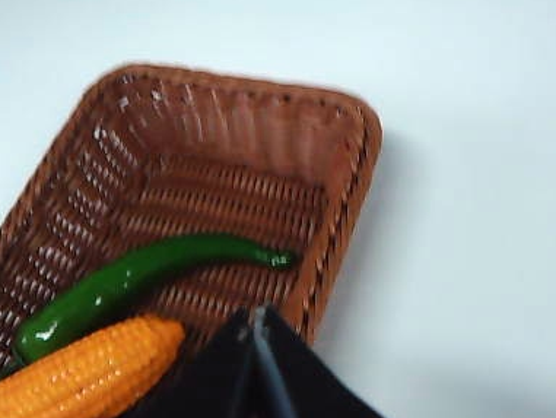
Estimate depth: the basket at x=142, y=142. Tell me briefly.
About 443 mm from the camera.
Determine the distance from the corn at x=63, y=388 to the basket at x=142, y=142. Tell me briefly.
My estimate is 181 mm.
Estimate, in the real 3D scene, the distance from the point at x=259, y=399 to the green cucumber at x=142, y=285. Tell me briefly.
Best guess: 264 mm.
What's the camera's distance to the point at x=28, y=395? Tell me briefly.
Roughly 320 mm from the viewpoint.
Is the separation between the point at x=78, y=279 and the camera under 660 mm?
Yes
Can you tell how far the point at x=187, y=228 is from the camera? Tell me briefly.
It's about 414 mm away.
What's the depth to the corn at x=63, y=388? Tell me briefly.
Roughly 322 mm.
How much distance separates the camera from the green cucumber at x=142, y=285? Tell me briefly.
Maybe 368 mm.
